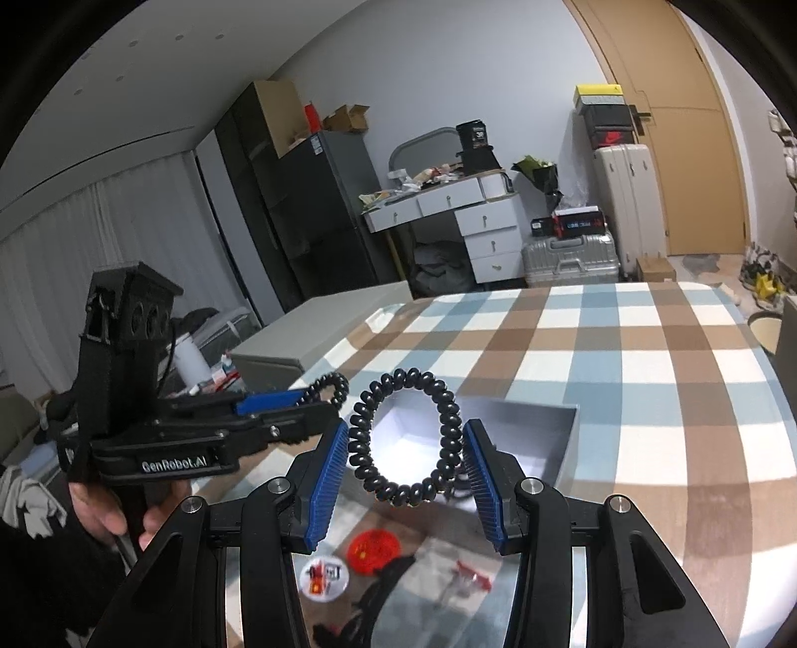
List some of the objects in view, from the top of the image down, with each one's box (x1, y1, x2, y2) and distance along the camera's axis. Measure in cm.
brown cardboard box: [254, 80, 310, 158]; 187.7 cm
brown cardboard box: [323, 105, 370, 133]; 182.4 cm
white suitcase: [594, 145, 667, 274]; 106.9 cm
white desk: [365, 172, 531, 284]; 157.7 cm
silver suitcase: [523, 232, 620, 287]; 117.1 cm
brown cardboard box: [637, 257, 676, 283]; 101.3 cm
gray storage box: [230, 282, 412, 392]; 57.5 cm
white bottle: [174, 333, 212, 387]; 102.6 cm
gray storage box: [341, 390, 579, 556]; 21.3 cm
red round lid: [346, 529, 401, 576]; 19.5 cm
white round sticker: [299, 556, 349, 602]; 17.8 cm

